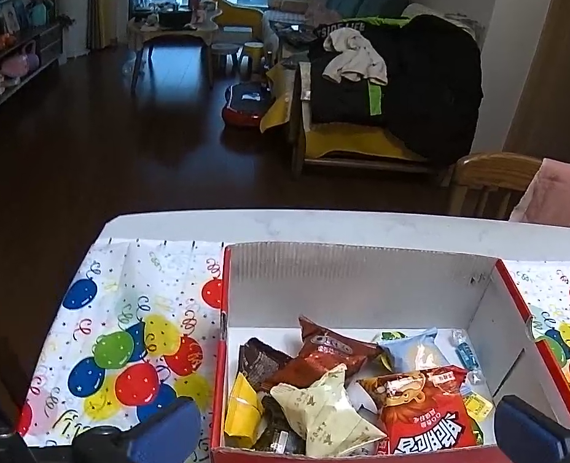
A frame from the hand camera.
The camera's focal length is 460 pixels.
I'm trying to figure out if the table at column 292, row 223 or the cream packet at column 326, row 413 is closer to the camera. Which?
cream packet
In this picture, how far from the camera is the chair at column 495, row 183? I need it in inches. Number only.
35.5
Which is at a greater distance from the camera, the red packet at column 424, row 413 or the balloon-print cloth at column 126, row 367?
balloon-print cloth
How far does the camera sit from the yellow packet at column 240, row 413? I need it in inches. Number only.
13.6
is the pale blue packet at column 415, row 349 further away than 9.1 inches from cam
Answer yes or no.
Yes.
So how far away from us is the brown packet at column 332, row 355 in this picture? I need it in inches. Number only.
15.3
